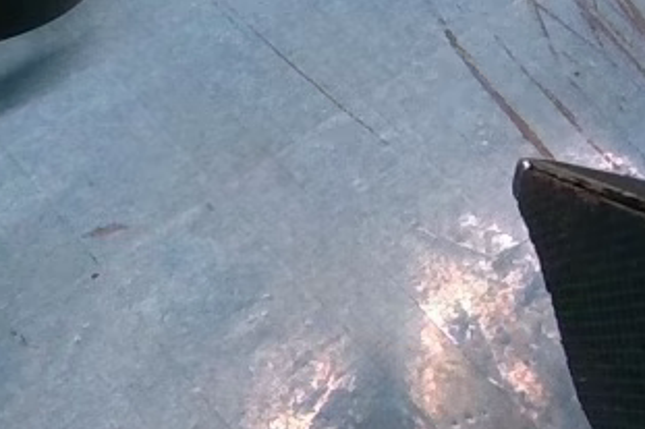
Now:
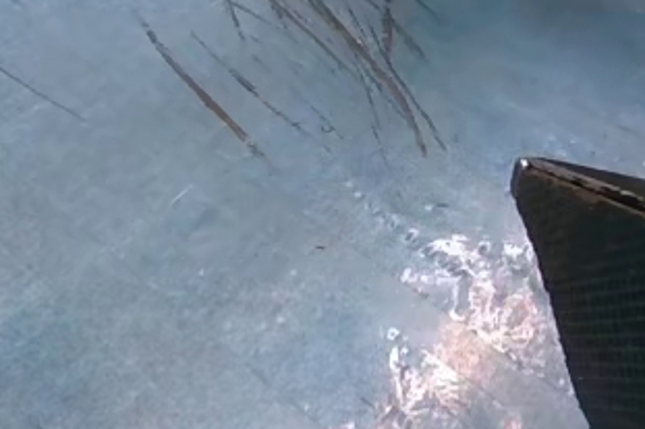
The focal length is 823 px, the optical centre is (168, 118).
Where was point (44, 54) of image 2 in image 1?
[334, 49]
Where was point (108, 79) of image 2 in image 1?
[410, 91]
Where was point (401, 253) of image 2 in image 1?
out of view
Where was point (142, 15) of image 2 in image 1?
[438, 8]
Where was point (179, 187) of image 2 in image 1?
[502, 245]
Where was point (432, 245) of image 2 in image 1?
out of view
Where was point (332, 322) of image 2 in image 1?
out of view
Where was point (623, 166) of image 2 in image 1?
out of view
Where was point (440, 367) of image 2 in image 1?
out of view
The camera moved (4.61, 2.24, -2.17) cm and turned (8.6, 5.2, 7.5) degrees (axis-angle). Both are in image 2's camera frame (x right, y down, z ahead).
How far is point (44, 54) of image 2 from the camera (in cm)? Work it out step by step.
In image 1: (334, 49)
Lens distortion: small
With the camera's turn undone = (334, 49) rotated by (-8.6, -5.2, -7.5) degrees = (255, 157)
Shift in x = 255 − 44 = 211 px
Pixels from centre = 255 − 168 = 87 px
Depth = (focal length × move right − pixels from centre × move ahead) ÷ shift = (823 × 4.61 − 87 × (-2.17)) ÷ 211 = (3794.03 − (-188.79)) ÷ 211 = 3982.82 ÷ 211 = 18.9 cm
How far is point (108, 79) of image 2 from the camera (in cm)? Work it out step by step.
In image 1: (410, 91)
Lens distortion: small
With the camera's turn undone = (410, 91) rotated by (-8.6, -5.2, -7.5) degrees = (334, 188)
Shift in x = 334 − 108 = 226 px
Pixels from centre = 334 − 168 = 166 px
Depth = (focal length × move right − pixels from centre × move ahead) ÷ shift = (823 × 4.61 − 166 × (-2.17)) ÷ 226 = (3794.03 − (-360.22)) ÷ 226 = 4154.25 ÷ 226 = 18.4 cm
